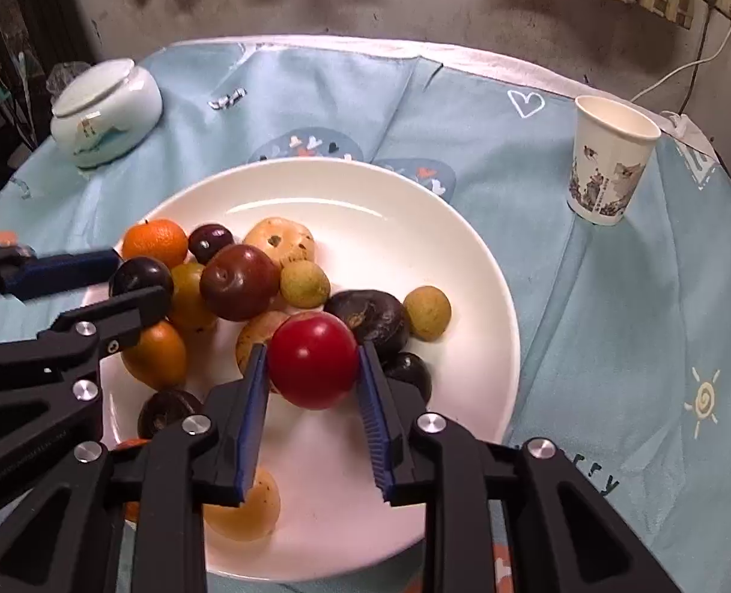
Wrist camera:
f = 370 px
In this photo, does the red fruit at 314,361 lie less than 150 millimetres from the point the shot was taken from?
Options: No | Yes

Yes

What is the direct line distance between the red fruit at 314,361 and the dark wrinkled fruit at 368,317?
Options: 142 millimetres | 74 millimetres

74 millimetres

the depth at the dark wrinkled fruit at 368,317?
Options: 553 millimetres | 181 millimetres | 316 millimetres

181 millimetres

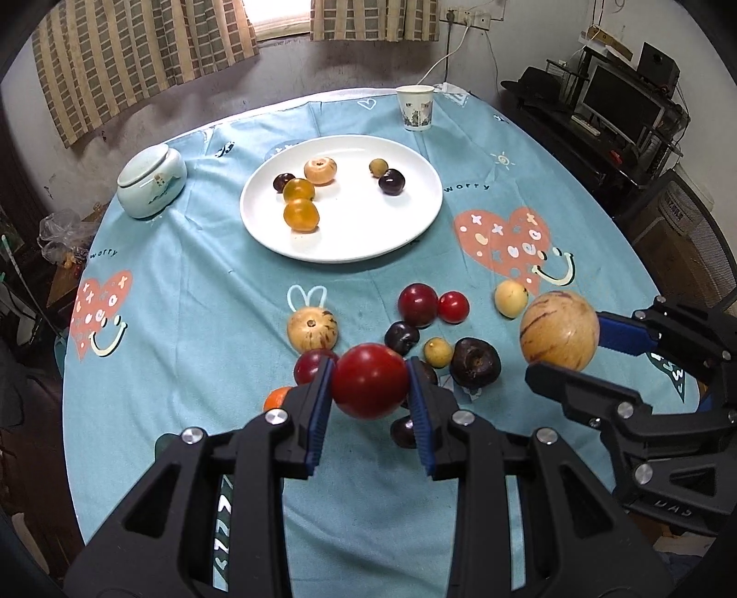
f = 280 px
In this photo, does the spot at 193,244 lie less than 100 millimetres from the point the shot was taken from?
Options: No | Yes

No

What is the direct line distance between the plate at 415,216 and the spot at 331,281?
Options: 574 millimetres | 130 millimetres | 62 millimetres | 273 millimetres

130 millimetres

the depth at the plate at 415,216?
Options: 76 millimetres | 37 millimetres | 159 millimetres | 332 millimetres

332 millimetres

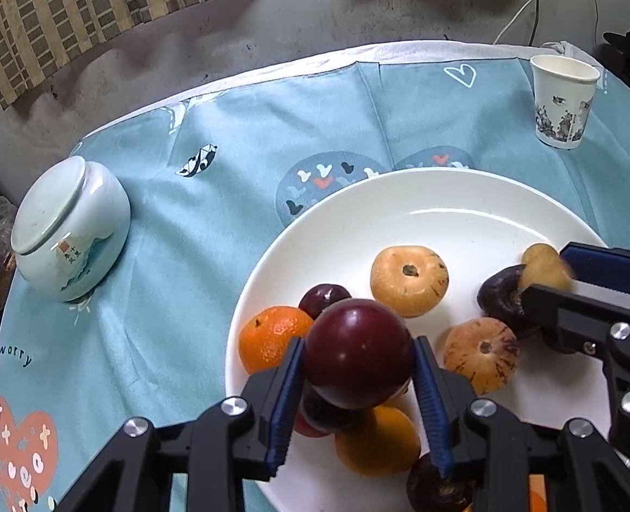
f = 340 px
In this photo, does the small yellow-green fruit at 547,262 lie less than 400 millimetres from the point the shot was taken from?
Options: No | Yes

Yes

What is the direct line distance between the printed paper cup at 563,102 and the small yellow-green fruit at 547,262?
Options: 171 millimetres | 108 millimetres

171 millimetres

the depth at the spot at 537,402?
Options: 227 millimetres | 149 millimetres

149 millimetres

